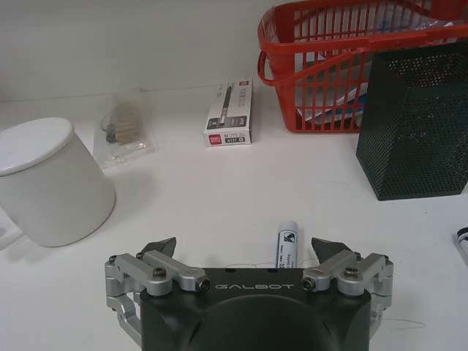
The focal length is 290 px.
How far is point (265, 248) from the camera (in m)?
0.24
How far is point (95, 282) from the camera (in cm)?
24.1
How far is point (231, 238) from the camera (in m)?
0.26
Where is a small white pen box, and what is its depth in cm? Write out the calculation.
Pixel: (230, 114)
Edge pixels: (208, 112), (250, 113)
Apparent size = √((250 - 208)² + (113 - 112)²) = 42 px
Physical size ≈ 5.8 cm
Depth = focal length × physical size / apparent size = 290 × 5.8 / 42 = 40.0 cm
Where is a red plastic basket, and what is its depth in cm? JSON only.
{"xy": [329, 55], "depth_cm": 27.0}
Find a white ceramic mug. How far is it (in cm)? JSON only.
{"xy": [47, 179], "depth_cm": 23.7}
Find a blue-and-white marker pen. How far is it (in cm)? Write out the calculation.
Pixel: (287, 246)
Edge pixels: (277, 244), (297, 244)
Apparent size = 297 - 277 = 20 px
Physical size ≈ 1.6 cm
Depth = focal length × physical size / apparent size = 290 × 1.6 / 20 = 23.2 cm
